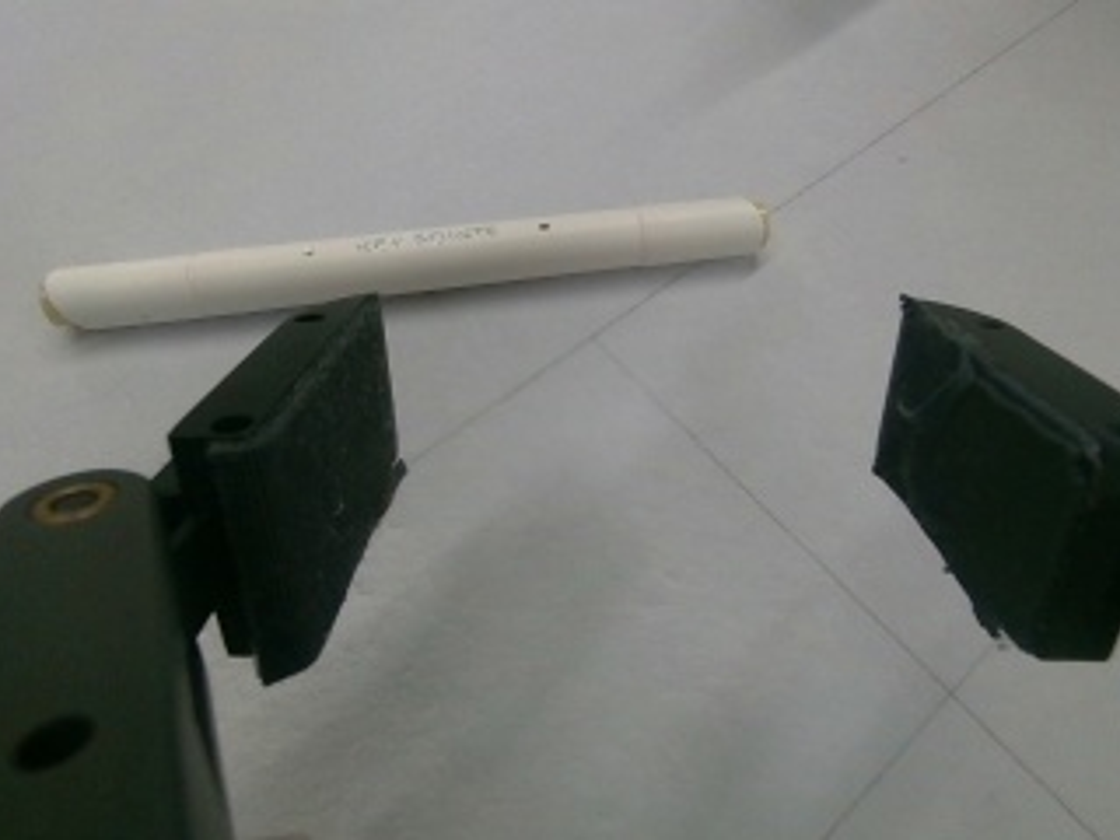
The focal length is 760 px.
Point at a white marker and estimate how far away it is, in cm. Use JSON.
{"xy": [460, 253], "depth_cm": 15.4}
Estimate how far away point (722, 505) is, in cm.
14.1
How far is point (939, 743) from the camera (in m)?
0.123
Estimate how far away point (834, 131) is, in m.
0.189
